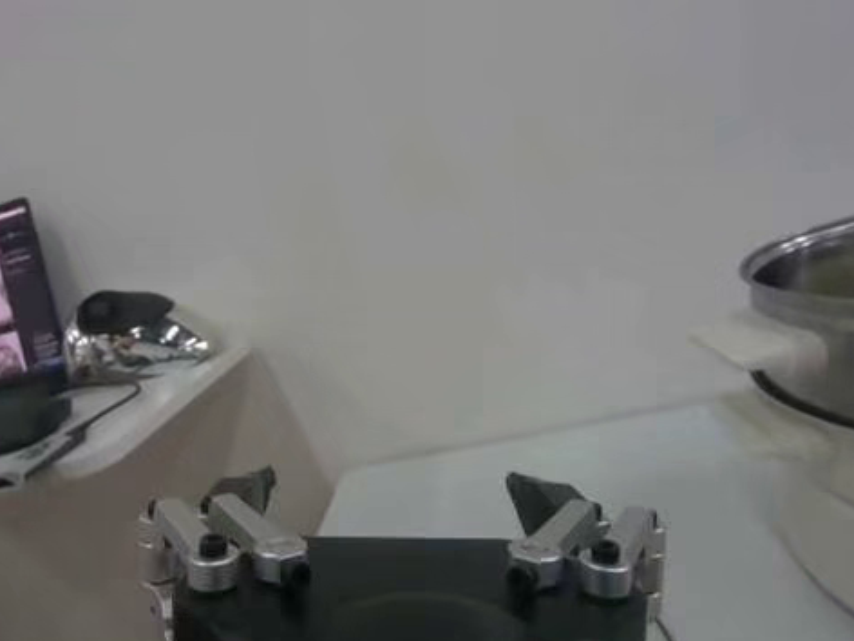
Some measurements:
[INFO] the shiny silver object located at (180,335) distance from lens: 0.777 metres
